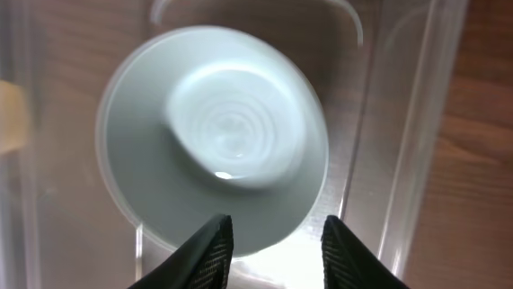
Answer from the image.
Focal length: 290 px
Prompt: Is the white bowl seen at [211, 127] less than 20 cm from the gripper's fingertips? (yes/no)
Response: yes

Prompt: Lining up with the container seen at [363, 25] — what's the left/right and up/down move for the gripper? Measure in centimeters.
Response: 5.5 cm to the right; 5.6 cm up

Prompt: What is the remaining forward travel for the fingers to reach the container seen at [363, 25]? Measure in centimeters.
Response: 12.2 cm

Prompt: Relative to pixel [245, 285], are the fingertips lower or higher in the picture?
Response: higher

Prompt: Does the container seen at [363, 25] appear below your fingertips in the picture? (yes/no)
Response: no

